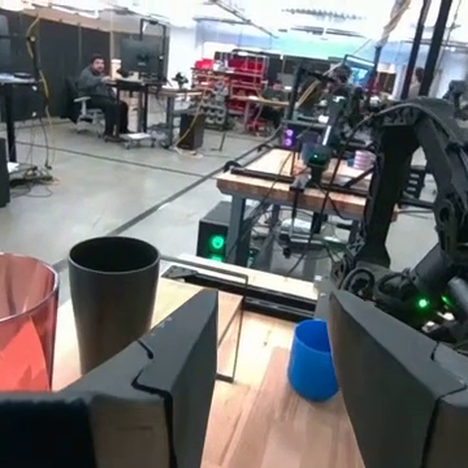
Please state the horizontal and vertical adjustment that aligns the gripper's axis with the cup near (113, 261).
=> Move the gripper 0.133 metres left and 0.103 metres down.
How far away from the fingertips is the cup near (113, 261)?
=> That's about 0.318 metres.
